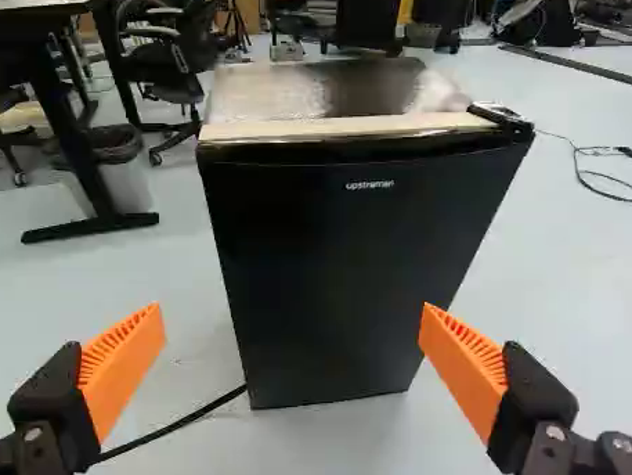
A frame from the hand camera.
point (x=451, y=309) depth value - 1.225m.
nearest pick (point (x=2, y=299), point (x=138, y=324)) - Point (x=138, y=324).
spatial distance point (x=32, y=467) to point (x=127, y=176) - 1.553m.
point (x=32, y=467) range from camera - 0.087m.
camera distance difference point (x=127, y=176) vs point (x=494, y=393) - 1.282m.
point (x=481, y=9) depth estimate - 5.472m.
